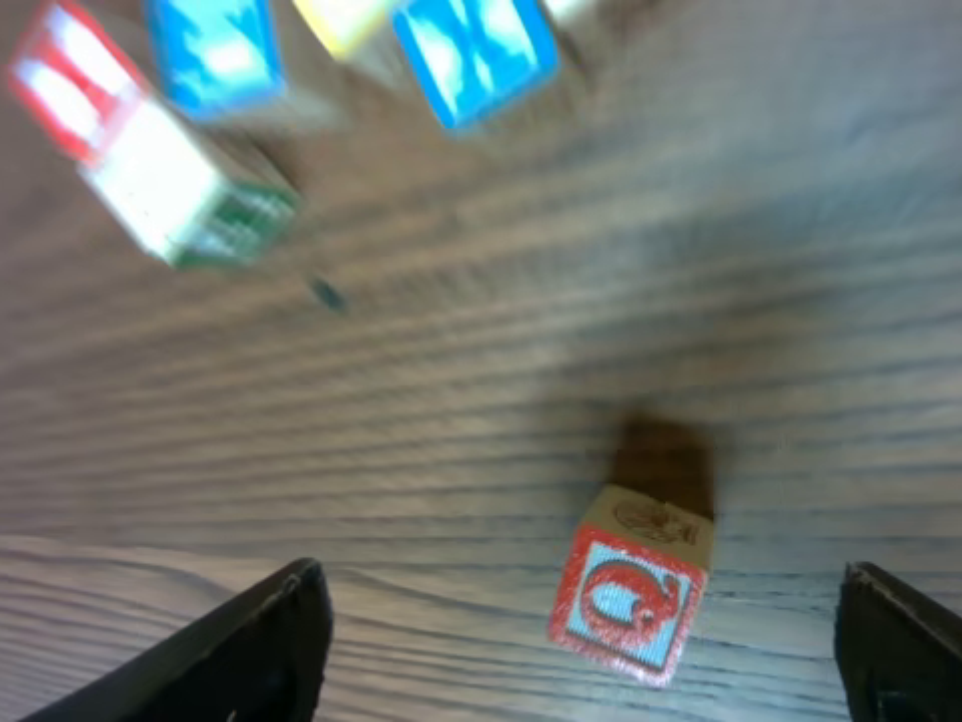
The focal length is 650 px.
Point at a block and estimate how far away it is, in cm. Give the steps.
Position in the image: (636, 572)
Edges: (602, 663), (662, 503)
Size in pixels = sqrt((662 - 602)^2 + (663 - 503)^2) = 171 px
Real size: about 3.9 cm
Depth = focal length * real size / size in pixels = 650 * 3.9 / 171 = 14.8 cm
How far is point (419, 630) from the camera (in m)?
0.19
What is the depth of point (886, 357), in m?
0.15
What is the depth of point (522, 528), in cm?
17.6
